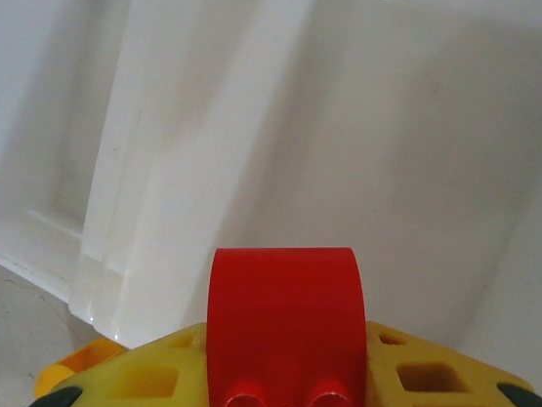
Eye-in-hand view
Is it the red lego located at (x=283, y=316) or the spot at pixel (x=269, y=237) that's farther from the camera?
the spot at pixel (x=269, y=237)
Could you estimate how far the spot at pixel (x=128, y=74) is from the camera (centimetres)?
roughly 10.0 cm
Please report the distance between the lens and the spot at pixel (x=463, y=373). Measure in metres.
roughly 0.065 m
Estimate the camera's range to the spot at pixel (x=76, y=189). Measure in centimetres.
roughly 21.5 cm
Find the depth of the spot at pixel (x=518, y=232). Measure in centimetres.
roughly 13.6 cm
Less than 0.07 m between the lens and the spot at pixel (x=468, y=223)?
no
